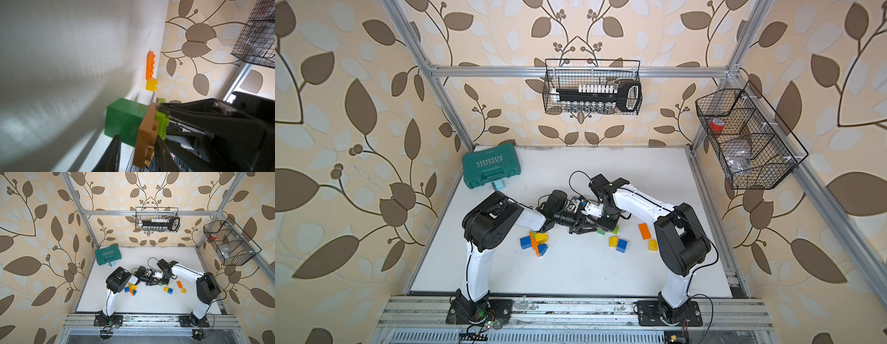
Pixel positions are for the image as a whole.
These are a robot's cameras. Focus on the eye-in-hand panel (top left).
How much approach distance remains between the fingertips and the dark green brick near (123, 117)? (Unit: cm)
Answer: 0.9 centimetres
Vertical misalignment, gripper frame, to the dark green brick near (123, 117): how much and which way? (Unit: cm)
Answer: 1.9 centimetres up
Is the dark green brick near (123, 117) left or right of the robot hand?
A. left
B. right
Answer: A
